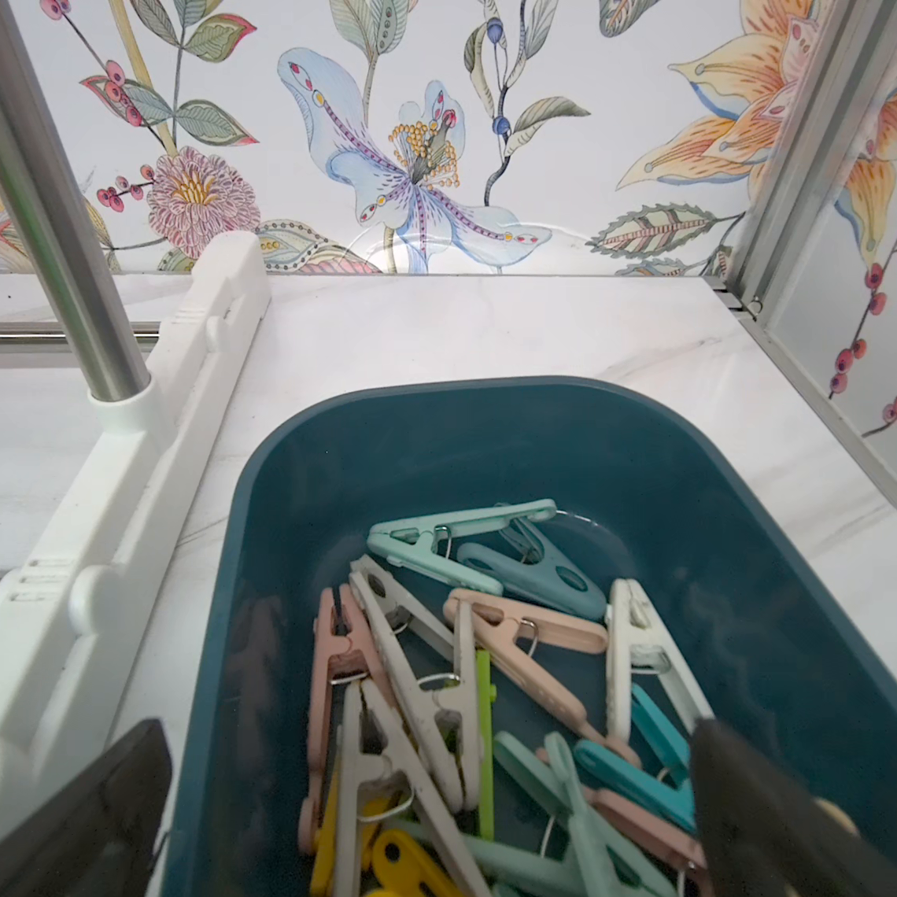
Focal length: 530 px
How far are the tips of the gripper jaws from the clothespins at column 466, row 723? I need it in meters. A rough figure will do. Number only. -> 0.06
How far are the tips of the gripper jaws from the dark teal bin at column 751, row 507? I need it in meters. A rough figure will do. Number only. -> 0.13
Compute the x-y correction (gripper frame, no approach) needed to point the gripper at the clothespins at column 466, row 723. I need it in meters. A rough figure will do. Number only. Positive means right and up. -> (0.01, -0.05)
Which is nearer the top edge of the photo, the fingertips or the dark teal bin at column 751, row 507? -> the dark teal bin at column 751, row 507
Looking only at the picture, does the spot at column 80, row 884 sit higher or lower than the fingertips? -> lower
